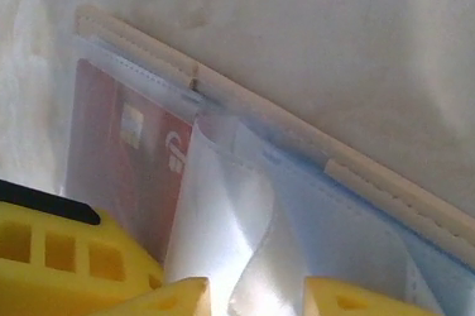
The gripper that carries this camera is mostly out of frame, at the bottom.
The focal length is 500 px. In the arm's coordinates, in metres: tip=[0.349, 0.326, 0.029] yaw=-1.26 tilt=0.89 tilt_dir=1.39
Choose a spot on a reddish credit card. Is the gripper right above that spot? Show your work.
Reddish credit card: at (128, 147)
Spot straight below the gripper: (302, 284)
Error right in the image ≈ -0.066 m
Error up in the image ≈ 0.021 m
Image right, in the arm's axes = (cos(yaw), sin(yaw)) = (cos(-1.26), sin(-1.26)) = (0.306, -0.952)
Image up, in the arm's axes = (-sin(yaw), cos(yaw)) = (0.952, 0.306)
Move = error right × image right + error up × image up = -0.066 × (0.306, -0.952) + 0.021 × (0.952, 0.306) = (0.000, 0.069) m
Goal = tip + move = (0.349, 0.326) + (0.000, 0.069) = (0.349, 0.395) m
Length of the move = √(0.000² + 0.069²) = 0.069 m
Lined up (within 0.02 m)? 0.069 ≥ 0.02, so no
